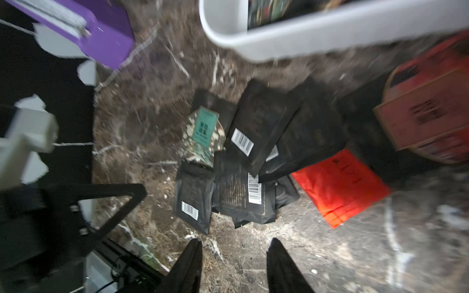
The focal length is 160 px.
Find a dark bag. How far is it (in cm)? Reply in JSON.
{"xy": [194, 178], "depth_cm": 24.5}
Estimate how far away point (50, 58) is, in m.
0.404
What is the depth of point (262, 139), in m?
0.186
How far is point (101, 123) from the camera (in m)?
0.427
